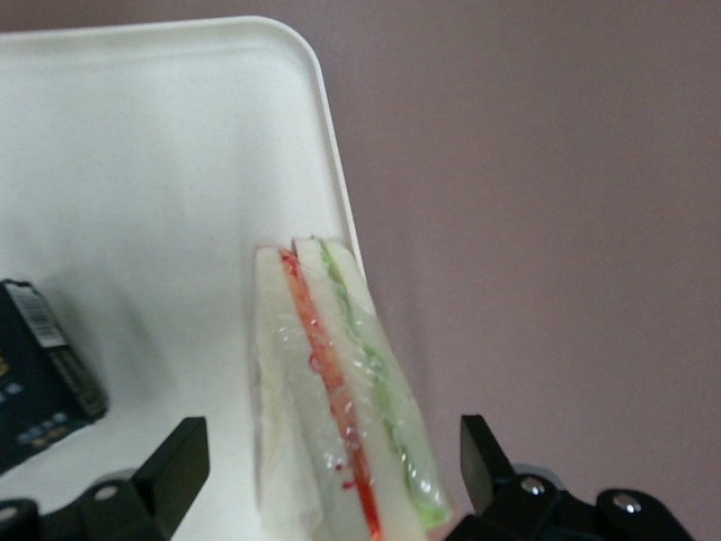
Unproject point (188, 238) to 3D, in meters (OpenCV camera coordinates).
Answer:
(-0.091, -0.017, 0.223)

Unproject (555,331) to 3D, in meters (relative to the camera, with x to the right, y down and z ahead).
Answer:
(0.115, 0.037, 0.262)

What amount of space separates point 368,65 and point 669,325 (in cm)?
25.0

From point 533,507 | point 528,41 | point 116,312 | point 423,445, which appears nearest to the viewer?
point 533,507

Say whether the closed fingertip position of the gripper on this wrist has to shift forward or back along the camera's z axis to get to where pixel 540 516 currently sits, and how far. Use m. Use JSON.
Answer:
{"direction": "back", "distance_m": 0.069}

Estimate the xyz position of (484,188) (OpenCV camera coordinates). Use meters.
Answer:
(0.071, -0.049, 0.259)

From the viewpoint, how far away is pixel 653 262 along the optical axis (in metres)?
0.279

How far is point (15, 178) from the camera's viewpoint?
209 mm

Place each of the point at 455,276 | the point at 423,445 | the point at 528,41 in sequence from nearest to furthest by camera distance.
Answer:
the point at 423,445
the point at 455,276
the point at 528,41

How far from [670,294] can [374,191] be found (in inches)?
8.10

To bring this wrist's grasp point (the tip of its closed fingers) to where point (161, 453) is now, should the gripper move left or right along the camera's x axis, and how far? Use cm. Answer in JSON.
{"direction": "left", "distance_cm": 4.5}

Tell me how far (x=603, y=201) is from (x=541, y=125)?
63 millimetres

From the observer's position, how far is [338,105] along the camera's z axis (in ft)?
0.807

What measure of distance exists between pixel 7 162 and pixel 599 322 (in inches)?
13.23

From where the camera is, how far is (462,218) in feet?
0.837

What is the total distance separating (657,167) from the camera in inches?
11.23

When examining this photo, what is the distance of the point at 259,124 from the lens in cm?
23.5

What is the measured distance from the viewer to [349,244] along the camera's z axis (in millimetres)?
233

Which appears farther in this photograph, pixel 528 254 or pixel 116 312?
pixel 528 254

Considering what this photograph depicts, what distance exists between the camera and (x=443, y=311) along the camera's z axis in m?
0.248

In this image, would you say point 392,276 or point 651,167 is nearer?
point 392,276

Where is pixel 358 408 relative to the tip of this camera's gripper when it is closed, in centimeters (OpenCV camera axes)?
(0.7, 0.0, 1.2)

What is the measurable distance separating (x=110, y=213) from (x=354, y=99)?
5.64 inches

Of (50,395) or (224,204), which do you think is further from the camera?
(224,204)

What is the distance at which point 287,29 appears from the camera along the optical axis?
236 mm

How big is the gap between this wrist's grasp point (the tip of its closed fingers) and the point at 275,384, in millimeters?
48

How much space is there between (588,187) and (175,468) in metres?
0.271
